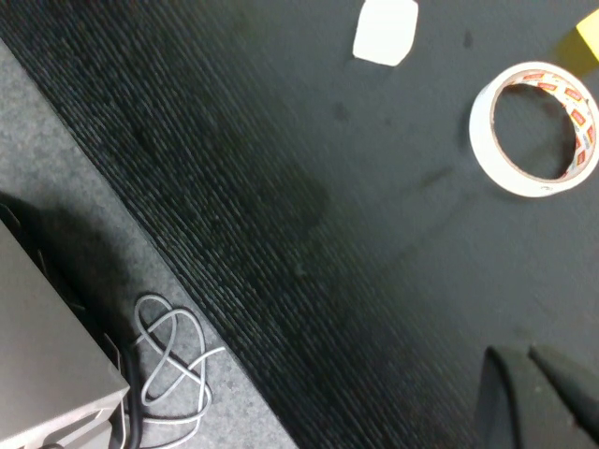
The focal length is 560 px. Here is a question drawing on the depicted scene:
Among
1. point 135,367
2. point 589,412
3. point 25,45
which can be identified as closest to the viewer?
point 589,412

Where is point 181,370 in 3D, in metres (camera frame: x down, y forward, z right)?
(0.277, 1.128, -0.221)

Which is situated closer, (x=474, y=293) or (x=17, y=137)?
(x=474, y=293)

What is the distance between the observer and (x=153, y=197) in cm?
34.8

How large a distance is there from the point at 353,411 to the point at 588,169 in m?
0.233

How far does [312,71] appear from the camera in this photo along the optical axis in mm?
382

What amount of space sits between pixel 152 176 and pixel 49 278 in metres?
0.812

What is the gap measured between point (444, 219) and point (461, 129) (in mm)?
67

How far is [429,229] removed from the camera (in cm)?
38.4

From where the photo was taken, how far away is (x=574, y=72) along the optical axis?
1.410 feet

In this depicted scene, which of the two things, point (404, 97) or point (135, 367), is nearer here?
point (404, 97)

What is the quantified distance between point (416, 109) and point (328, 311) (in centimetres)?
15.5

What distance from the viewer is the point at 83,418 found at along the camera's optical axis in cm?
91.3

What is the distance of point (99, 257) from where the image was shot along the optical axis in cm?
111.2

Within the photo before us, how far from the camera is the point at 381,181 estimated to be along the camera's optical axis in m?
0.382

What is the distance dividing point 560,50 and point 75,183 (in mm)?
932

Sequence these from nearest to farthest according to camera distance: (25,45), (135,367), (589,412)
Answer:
(589,412) < (25,45) < (135,367)

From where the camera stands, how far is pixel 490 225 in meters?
0.394

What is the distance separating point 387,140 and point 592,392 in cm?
30.8

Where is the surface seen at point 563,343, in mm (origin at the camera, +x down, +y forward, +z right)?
(77, 394, 187)

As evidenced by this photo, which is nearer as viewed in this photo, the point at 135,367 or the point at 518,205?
the point at 518,205

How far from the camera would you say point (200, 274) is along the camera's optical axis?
34.8 centimetres

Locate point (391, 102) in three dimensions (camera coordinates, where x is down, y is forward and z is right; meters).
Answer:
(-0.090, 0.392, 0.069)
